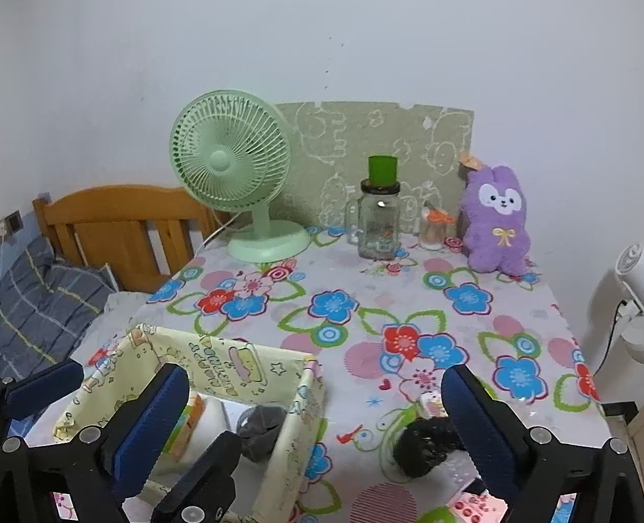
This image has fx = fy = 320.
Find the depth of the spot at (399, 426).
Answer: 28.9 cm
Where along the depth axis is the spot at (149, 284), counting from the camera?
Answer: 94.3 cm
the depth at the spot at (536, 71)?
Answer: 45.3 cm
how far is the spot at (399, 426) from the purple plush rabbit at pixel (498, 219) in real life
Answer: 41.5 cm
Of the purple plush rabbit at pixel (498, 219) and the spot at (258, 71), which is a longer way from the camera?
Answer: The spot at (258, 71)
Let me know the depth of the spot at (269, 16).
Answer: 52.3 cm
